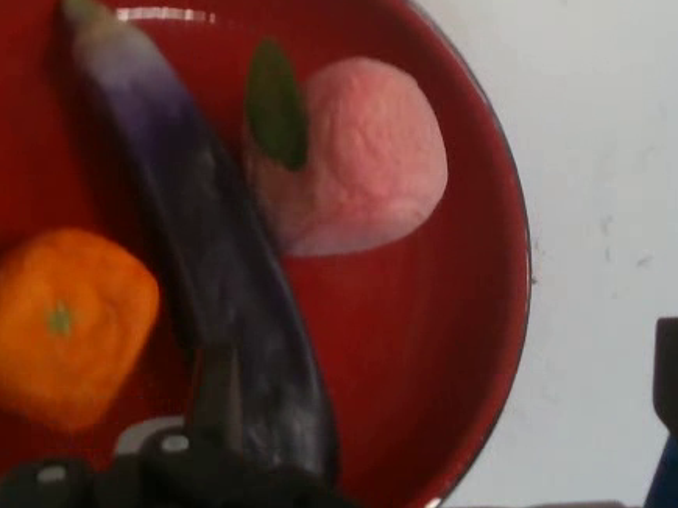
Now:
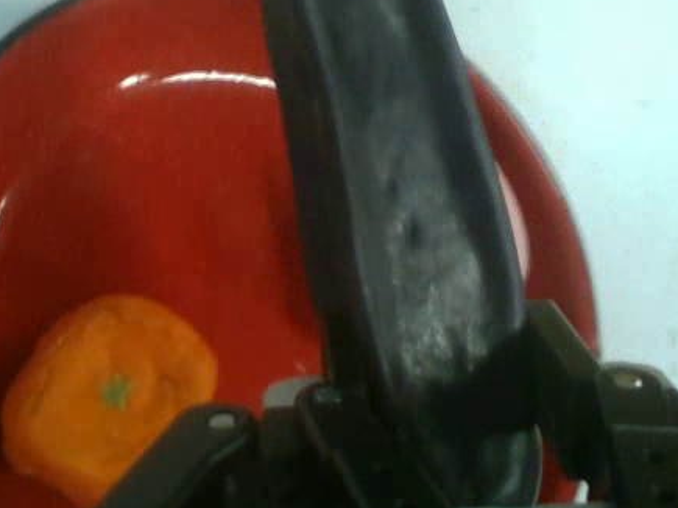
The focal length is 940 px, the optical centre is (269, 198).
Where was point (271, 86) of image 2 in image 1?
[194, 17]
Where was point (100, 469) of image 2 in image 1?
[51, 392]
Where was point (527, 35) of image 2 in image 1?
out of view
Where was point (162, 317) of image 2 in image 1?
[99, 246]
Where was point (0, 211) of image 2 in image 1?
out of view
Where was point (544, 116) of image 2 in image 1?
[466, 24]
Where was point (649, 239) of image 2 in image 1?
[573, 135]
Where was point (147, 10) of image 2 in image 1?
out of view
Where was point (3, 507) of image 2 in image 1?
out of view
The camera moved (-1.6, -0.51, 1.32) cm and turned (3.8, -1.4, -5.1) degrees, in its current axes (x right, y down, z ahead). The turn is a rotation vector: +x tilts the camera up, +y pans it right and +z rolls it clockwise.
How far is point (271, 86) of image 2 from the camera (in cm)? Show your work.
Match in image 1: (194, 17)
Lens distortion: small
Without the rotation = (194, 17) rotated by (-3.8, 1.4, 5.1) degrees = (231, 76)
Shift in x = 231 - 271 = -40 px
Pixels from centre = 231 - 269 = -38 px
Depth = (focal length × move right - pixels from centre × move ahead) / shift = (940 × (-1.6) - (-38) × 1.32) / (-40) = (-1504 - (-50.16)) / (-40) = -1453.84 / (-40) = 36.3 cm
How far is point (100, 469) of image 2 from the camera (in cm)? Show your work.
Match in image 1: (51, 392)
Lens distortion: small
Without the rotation = (51, 392) rotated by (-3.8, 1.4, 5.1) degrees = (53, 437)
Shift in x = 53 - 100 = -47 px
Pixels from centre = 53 - 269 = -216 px
Depth = (focal length × move right - pixels from centre × move ahead) / shift = (940 × (-1.6) - (-216) × 1.32) / (-47) = (-1504 - (-285.12)) / (-47) = -1218.88 / (-47) = 25.9 cm
